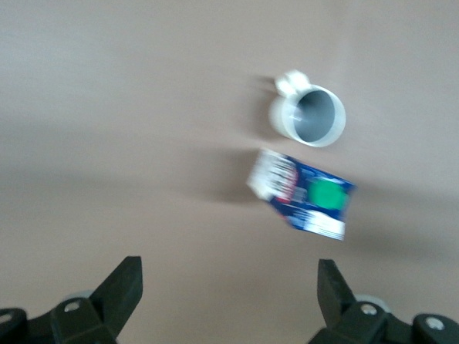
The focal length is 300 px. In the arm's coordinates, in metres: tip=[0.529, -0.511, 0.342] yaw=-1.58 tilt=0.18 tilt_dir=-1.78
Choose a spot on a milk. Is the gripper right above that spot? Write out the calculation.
Milk: at (305, 193)
Spot straight below the gripper: (207, 175)
Gap right in the picture ≈ 0.115 m
Gap up in the picture ≈ -0.005 m
Picture right, in the arm's axes = (cos(yaw), sin(yaw)) = (cos(-1.58), sin(-1.58)) = (-0.009, -1.000)
Picture up, in the arm's axes = (-sin(yaw), cos(yaw)) = (1.000, -0.009)
Move = gap right * picture right + gap up * picture up = 0.115 * (-0.009, -1.000) + (-0.005) * (1.000, -0.009) = (-0.006, -0.115) m
Goal = tip + move = (0.529, -0.511) + (-0.006, -0.115) = (0.523, -0.626) m
Distance to move = sqrt((-0.006)^2 + (-0.115)^2) = 0.115 m
Lined up (within 0.02 m)? 0.115 >= 0.02, so no
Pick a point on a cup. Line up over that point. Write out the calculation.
Cup: at (308, 114)
Spot straight below the gripper: (207, 175)
Gap right in the picture ≈ 0.177 m
Gap up in the picture ≈ 0.098 m
Picture right, in the arm's axes = (cos(yaw), sin(yaw)) = (cos(-1.58), sin(-1.58)) = (-0.009, -1.000)
Picture up, in the arm's axes = (-sin(yaw), cos(yaw)) = (1.000, -0.009)
Move = gap right * picture right + gap up * picture up = 0.177 * (-0.009, -1.000) + 0.098 * (1.000, -0.009) = (0.096, -0.178) m
Goal = tip + move = (0.529, -0.511) + (0.096, -0.178) = (0.625, -0.689) m
Distance to move = sqrt(0.096^2 + (-0.178)^2) = 0.202 m
Lined up already (within 0.02 m)? 0.202 >= 0.02, so no
